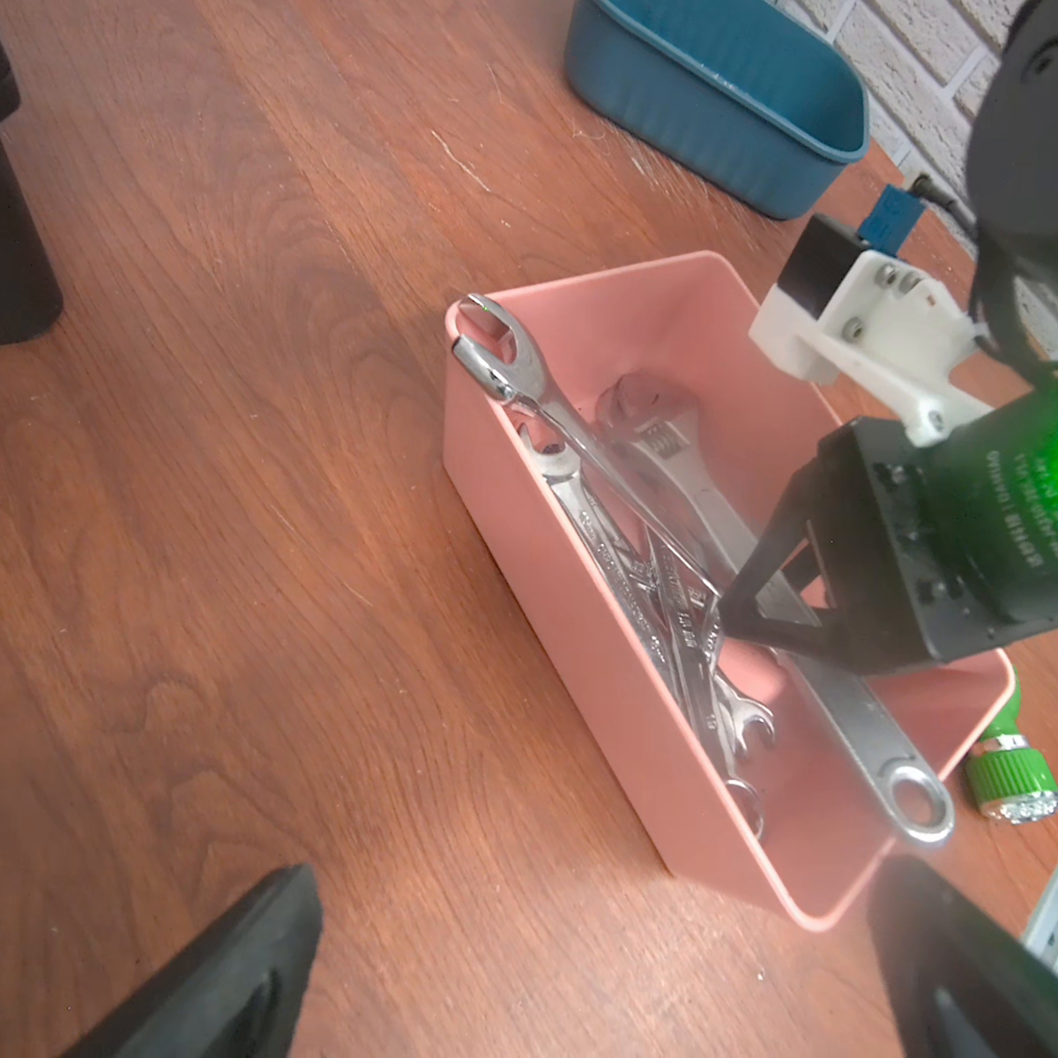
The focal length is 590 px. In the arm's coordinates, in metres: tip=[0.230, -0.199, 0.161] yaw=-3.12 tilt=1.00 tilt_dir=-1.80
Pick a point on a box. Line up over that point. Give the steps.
Box: at (574, 643)
Where the gripper would land: (459, 870)
Gap right in the image ≈ 0.031 m
Gap up in the image ≈ 0.074 m
Image right, in the arm's axes = (cos(yaw), sin(yaw)) = (cos(-3.12), sin(-3.12)) = (-1.000, -0.022)
Image up, in the arm's axes = (-sin(yaw), cos(yaw)) = (0.022, -1.000)
Move = gap right × image right + gap up × image up = 0.031 × (-1.000, -0.022) + 0.074 × (0.022, -1.000) = (-0.029, -0.075) m
New position = tip + move = (0.230, -0.199) + (-0.029, -0.075) = (0.201, -0.274) m
Length of the move = √((-0.029)² + (-0.075)²) = 0.080 m
Lined up before moving (within 0.02 m)? 0.080 ≥ 0.02, so no
